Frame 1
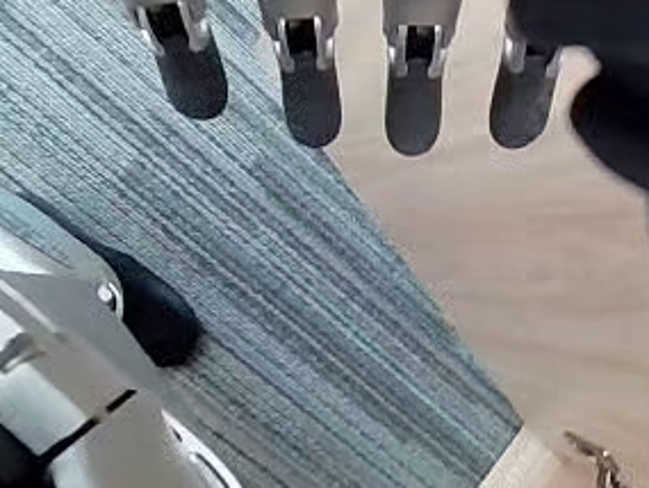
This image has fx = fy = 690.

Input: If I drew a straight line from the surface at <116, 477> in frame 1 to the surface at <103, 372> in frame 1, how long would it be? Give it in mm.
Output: 24
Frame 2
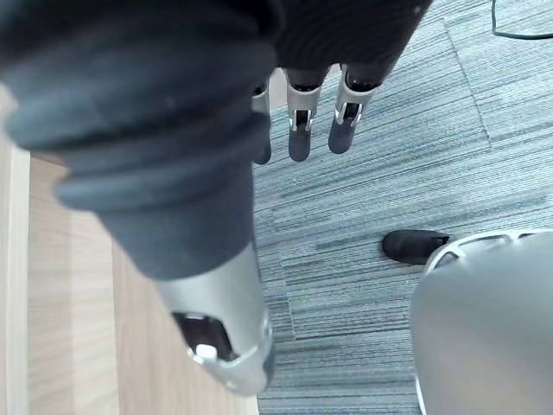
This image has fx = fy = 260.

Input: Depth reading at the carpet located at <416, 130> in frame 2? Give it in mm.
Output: 565
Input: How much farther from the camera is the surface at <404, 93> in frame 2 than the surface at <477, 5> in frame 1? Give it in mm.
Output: 326
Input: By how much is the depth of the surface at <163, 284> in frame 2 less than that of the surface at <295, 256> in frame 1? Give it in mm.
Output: 579
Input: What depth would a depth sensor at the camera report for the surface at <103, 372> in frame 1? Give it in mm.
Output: 134
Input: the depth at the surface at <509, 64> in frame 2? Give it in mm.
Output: 518
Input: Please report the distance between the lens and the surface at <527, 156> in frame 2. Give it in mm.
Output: 489
